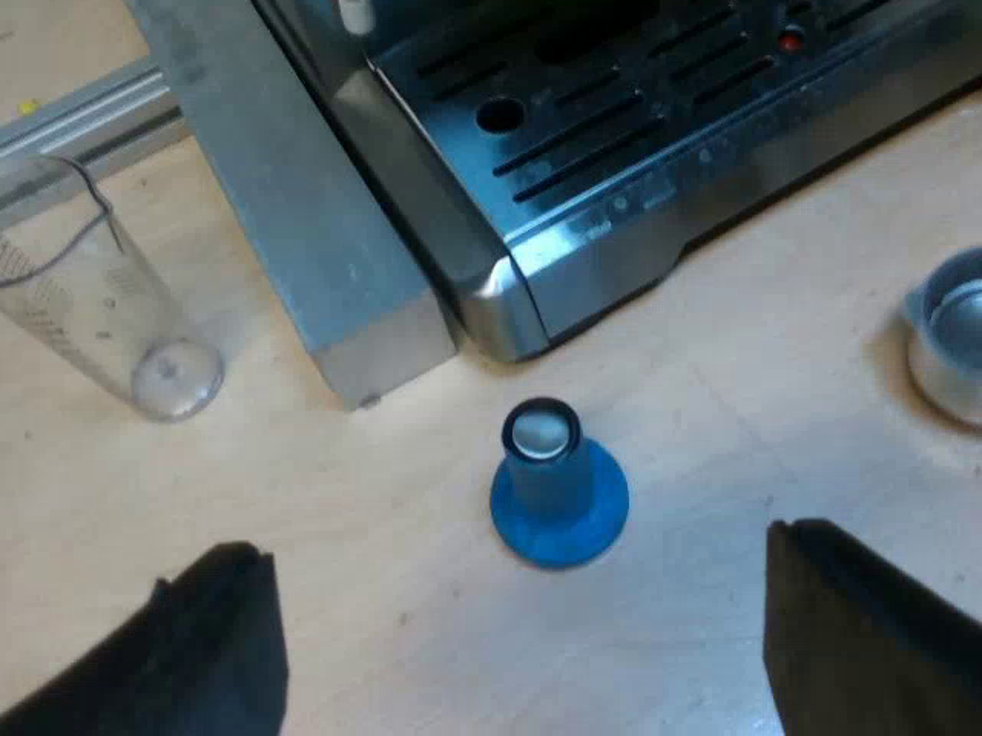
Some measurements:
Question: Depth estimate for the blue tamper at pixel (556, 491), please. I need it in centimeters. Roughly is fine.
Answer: 30

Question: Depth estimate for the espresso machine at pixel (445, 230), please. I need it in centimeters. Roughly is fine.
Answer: 35

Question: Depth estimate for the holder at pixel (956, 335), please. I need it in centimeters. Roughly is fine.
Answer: 34

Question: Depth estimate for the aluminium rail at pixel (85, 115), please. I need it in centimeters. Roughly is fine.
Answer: 44

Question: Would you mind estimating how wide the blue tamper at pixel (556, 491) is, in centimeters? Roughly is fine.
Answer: 5

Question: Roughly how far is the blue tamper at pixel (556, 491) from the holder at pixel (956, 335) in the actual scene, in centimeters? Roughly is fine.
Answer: 16

